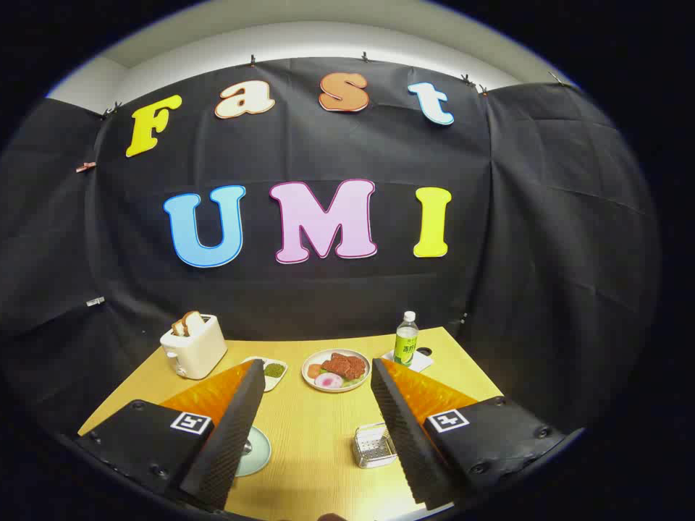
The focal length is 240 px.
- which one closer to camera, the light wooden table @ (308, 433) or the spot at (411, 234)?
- The light wooden table @ (308, 433)
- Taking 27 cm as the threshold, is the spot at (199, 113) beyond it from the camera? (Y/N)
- Y
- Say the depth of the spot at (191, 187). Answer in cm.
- About 69.4 cm
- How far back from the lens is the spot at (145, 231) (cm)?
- About 69.9 cm
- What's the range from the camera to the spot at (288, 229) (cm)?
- About 78.3 cm
